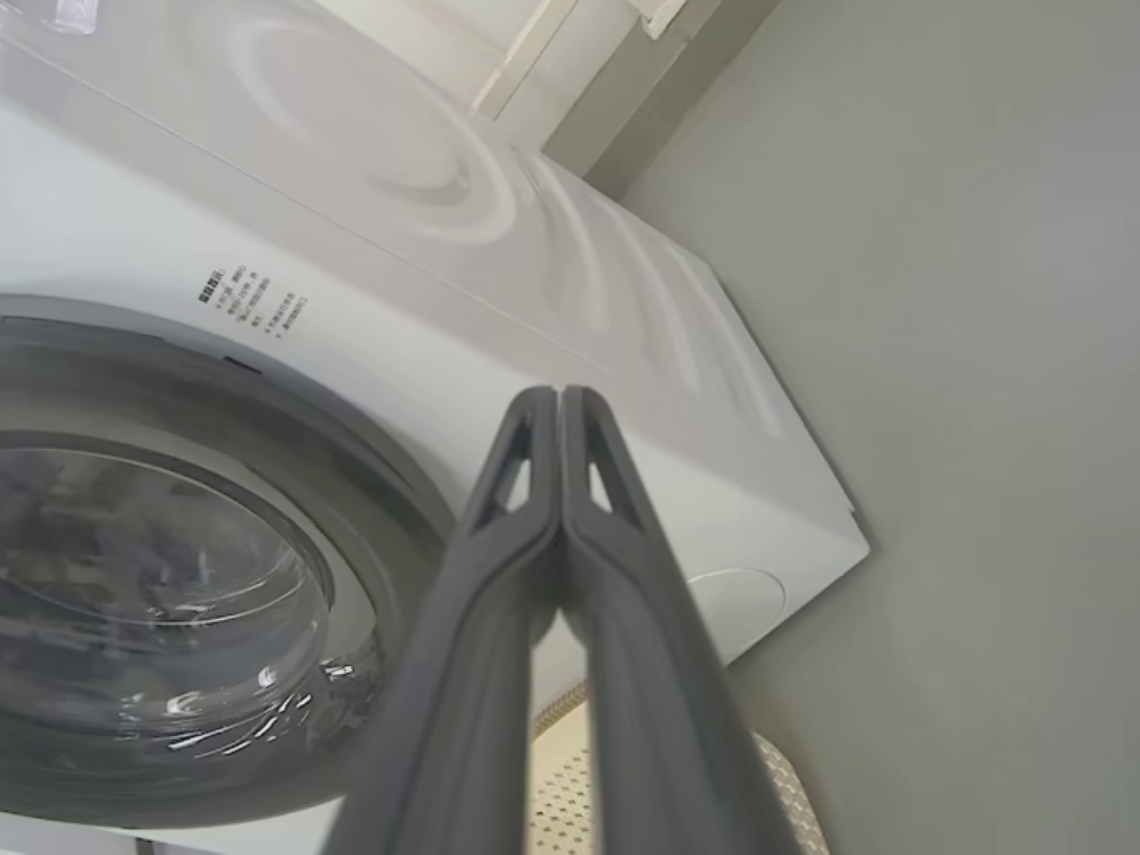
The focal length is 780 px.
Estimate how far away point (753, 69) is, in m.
1.134
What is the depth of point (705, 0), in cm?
117.1
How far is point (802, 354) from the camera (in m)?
0.767
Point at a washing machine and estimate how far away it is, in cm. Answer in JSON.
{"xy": [62, 294], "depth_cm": 38.1}
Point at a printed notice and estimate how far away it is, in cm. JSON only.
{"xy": [238, 294], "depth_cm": 39.2}
